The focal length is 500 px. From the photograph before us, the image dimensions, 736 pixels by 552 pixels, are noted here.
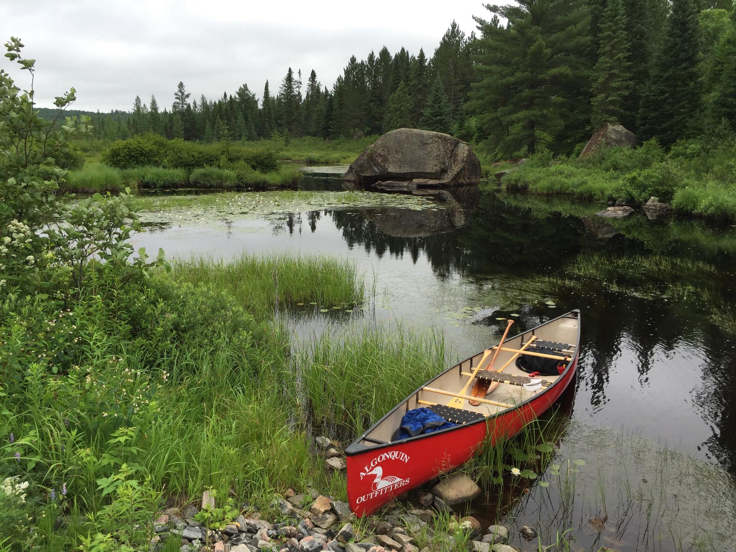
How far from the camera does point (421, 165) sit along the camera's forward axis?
35.2 m

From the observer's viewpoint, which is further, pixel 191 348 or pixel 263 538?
pixel 191 348

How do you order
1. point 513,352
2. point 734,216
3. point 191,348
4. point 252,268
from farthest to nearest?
point 734,216 → point 252,268 → point 513,352 → point 191,348

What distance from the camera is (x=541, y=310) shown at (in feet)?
33.8

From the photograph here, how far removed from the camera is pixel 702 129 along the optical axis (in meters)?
32.4

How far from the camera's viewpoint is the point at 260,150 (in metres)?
35.5

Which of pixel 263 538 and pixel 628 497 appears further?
pixel 628 497

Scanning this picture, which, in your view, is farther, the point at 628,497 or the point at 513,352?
the point at 513,352

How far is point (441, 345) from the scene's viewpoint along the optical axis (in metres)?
7.90

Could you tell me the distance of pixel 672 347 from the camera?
852cm

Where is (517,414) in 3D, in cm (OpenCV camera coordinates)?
(164, 151, 545)

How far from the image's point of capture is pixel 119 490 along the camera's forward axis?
280 centimetres

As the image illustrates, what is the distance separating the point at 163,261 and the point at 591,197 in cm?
2849

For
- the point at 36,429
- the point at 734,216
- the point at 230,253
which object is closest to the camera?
the point at 36,429

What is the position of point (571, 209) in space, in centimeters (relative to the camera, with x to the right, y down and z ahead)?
(1059, -346, 2592)

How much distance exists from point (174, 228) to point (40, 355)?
48.3ft

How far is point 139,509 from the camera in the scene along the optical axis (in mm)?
3303

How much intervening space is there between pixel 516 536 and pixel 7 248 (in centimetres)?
536

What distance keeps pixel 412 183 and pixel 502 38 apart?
48.4 feet

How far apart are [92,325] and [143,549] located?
2555mm

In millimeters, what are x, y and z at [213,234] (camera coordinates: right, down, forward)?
(-5236, -1398, 16922)

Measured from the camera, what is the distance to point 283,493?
432 cm

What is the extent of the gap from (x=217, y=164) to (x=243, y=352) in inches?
1135
